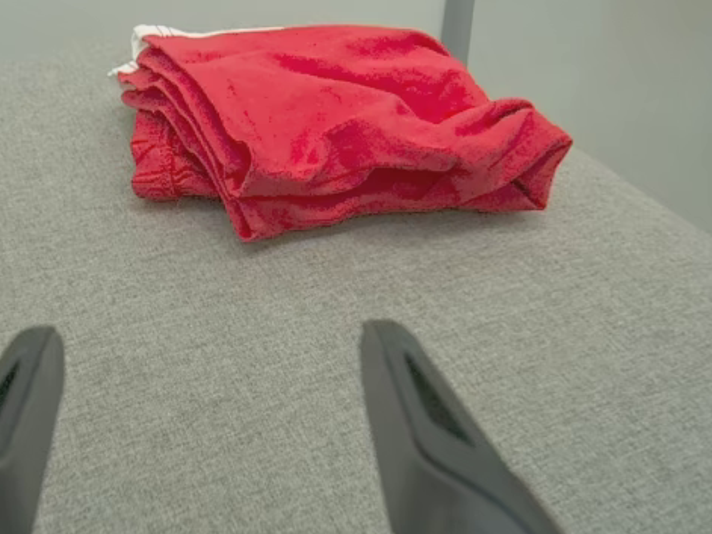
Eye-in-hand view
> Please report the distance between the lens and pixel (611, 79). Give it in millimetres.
about 1618 millimetres
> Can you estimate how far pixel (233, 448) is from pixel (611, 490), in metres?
about 0.106 metres
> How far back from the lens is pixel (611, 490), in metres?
about 0.226 metres
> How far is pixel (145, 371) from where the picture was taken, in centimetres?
about 22.9 centimetres
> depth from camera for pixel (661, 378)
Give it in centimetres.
about 26.4 centimetres
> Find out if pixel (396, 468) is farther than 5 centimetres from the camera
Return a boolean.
true
